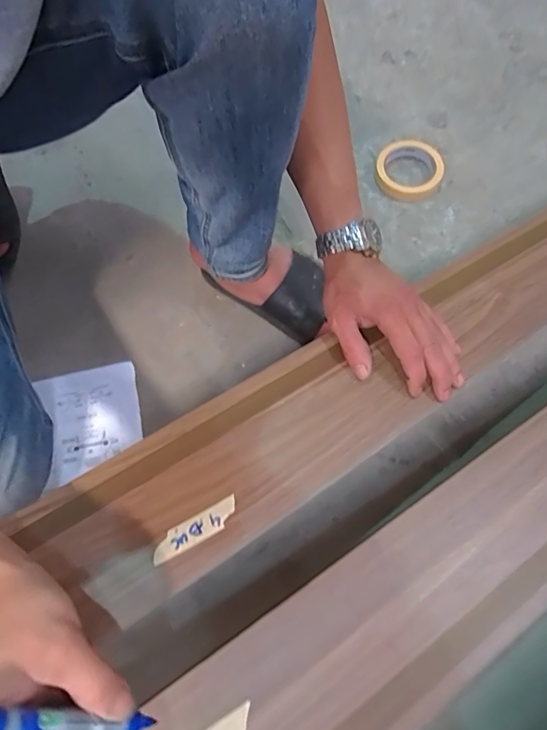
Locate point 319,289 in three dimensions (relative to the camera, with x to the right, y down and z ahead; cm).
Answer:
(6.3, -10.1, 59.9)

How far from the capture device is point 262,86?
275mm

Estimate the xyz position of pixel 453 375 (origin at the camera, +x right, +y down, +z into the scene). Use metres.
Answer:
(0.174, 0.010, 0.429)

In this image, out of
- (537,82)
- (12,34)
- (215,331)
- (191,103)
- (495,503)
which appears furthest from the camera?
(537,82)

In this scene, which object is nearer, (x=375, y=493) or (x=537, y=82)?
(x=375, y=493)

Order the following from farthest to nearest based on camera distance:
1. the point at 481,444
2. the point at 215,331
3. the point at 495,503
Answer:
the point at 215,331, the point at 481,444, the point at 495,503

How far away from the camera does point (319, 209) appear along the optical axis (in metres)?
0.442

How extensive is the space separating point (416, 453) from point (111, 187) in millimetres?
639

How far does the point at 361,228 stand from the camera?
1.443 feet

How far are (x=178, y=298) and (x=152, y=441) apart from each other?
0.303 m

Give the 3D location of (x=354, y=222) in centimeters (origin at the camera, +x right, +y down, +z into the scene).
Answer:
(8.1, -14.1, 43.9)

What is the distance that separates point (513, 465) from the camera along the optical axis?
40.9cm

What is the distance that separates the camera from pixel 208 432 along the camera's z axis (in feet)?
1.353

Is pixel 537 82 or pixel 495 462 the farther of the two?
pixel 537 82

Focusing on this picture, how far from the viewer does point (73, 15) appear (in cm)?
24.1

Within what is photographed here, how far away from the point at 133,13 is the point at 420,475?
1.677ft

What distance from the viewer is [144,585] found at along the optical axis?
352 millimetres

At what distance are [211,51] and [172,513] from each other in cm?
32.8

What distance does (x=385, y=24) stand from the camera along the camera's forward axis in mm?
860

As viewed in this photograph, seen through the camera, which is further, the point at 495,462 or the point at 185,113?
the point at 495,462

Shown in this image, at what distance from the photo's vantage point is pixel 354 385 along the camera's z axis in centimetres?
44.0

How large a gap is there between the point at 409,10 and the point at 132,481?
102.9 centimetres

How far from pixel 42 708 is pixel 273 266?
498mm
